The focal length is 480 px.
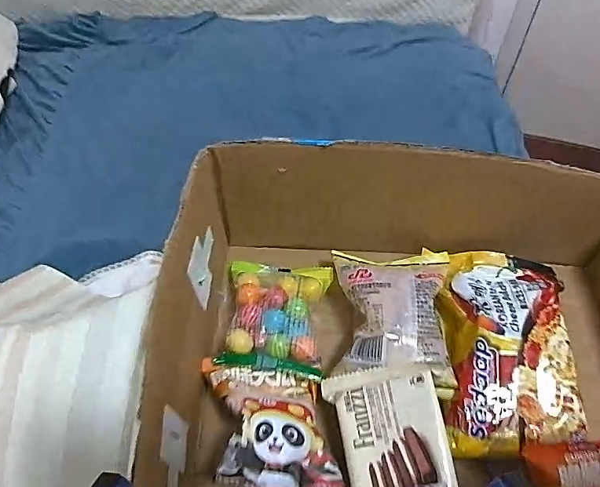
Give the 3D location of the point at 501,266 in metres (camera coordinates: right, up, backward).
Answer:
(0.158, -0.013, -0.357)

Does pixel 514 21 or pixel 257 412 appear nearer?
pixel 257 412

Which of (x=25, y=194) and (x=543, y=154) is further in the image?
(x=543, y=154)

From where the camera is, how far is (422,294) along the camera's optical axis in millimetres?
322

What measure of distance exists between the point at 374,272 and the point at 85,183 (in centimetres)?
79.5

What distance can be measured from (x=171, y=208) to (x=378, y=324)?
0.663 metres

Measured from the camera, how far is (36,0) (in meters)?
1.297

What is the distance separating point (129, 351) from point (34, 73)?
1.261 m

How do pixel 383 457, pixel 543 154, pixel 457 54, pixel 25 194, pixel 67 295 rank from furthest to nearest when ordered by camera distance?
pixel 543 154
pixel 457 54
pixel 25 194
pixel 67 295
pixel 383 457

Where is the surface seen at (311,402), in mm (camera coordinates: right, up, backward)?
(7, -99, -290)

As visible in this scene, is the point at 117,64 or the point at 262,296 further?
the point at 117,64

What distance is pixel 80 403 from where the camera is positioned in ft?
0.974

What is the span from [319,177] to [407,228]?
3.24 inches

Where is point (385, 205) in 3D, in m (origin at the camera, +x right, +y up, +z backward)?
(0.064, 0.029, -0.361)

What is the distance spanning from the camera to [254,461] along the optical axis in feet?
0.839

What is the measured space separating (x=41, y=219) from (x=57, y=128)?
31.5cm

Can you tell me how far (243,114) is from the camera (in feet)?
3.523

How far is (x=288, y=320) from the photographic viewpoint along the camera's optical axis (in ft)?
1.077

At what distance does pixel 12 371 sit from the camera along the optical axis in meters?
0.308

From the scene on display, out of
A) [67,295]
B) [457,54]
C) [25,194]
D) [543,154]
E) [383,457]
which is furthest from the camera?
[543,154]

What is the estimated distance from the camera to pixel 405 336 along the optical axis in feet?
0.999

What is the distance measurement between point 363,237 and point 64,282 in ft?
0.944

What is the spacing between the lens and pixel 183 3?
137.5cm
